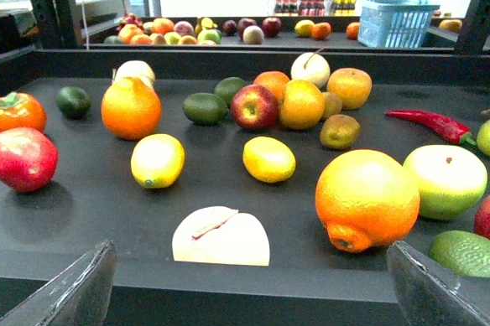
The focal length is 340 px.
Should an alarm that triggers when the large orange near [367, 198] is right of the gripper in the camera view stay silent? no
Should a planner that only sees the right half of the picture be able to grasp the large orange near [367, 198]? yes
